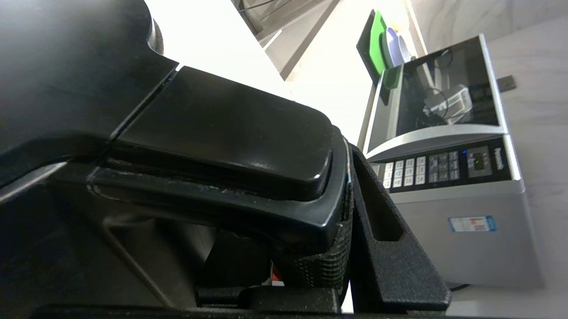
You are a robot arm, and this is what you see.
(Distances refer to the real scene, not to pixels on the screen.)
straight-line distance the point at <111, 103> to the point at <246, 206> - 3.8 centimeters
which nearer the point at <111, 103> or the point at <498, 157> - The point at <111, 103>
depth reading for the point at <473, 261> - 58.4 centimeters
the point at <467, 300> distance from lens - 65.8 centimeters
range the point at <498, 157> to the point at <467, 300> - 39.7 centimeters
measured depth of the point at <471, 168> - 46.6 centimeters
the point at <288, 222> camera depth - 6.2 centimeters
